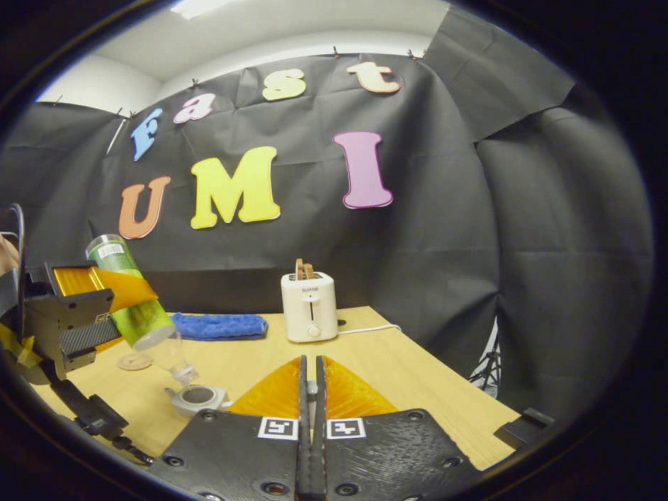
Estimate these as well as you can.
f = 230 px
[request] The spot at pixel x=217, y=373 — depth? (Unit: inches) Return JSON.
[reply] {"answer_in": 13.0}
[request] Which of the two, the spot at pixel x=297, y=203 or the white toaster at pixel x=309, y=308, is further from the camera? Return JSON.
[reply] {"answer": "spot at pixel x=297, y=203"}
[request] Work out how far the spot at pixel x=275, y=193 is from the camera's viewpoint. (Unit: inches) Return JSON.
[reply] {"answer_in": 29.2}
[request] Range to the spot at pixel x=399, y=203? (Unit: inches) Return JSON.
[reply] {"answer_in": 28.4}
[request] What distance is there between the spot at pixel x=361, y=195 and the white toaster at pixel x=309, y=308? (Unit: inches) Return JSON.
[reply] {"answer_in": 17.2}
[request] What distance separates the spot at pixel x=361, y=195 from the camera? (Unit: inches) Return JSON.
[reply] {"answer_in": 28.1}
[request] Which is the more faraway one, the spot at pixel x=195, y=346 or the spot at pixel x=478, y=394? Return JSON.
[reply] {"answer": "spot at pixel x=195, y=346"}
